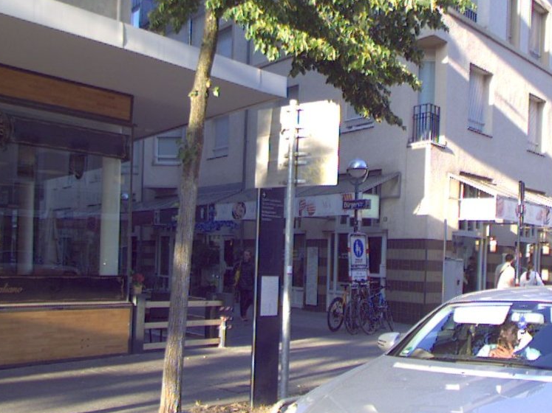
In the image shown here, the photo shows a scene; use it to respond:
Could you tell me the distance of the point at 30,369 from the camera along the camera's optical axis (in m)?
8.74

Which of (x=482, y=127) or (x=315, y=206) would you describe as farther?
(x=482, y=127)

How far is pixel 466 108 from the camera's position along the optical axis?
18.8 meters

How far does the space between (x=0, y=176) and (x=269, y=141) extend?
24.0 ft

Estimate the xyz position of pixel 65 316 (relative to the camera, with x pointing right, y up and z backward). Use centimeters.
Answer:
(-280, -140, -957)

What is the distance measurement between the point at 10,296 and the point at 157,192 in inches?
822

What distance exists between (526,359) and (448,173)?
43.5 feet

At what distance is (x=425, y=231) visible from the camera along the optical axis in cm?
1750

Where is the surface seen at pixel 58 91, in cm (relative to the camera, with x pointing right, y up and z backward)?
(-286, 144, -966)

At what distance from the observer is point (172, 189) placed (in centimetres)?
2861

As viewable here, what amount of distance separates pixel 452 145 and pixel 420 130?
91 cm

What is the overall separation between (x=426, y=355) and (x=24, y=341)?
20.4 ft

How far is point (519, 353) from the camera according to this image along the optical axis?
532 centimetres

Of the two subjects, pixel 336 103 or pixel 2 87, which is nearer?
pixel 336 103

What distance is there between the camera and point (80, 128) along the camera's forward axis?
32.3 ft

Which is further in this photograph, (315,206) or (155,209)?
(155,209)

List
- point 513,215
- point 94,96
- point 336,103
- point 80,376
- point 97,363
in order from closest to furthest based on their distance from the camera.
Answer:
1. point 336,103
2. point 80,376
3. point 97,363
4. point 94,96
5. point 513,215

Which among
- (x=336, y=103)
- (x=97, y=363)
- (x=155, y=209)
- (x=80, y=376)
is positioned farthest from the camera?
(x=155, y=209)

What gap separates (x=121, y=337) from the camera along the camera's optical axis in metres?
10.3

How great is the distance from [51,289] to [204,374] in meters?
2.27

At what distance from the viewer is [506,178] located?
68.1 feet

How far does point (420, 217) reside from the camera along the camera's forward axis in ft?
58.0

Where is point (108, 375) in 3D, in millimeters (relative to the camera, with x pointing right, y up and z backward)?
(-2035, -1977, -8721)
